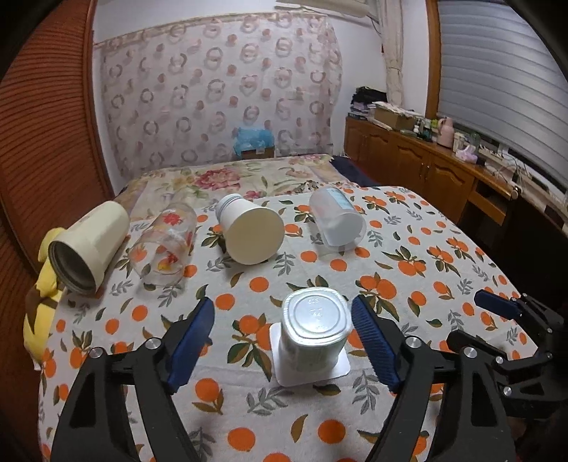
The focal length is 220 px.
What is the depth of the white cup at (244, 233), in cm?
23.8
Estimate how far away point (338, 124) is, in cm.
203.4
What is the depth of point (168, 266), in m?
0.244
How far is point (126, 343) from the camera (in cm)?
16.1
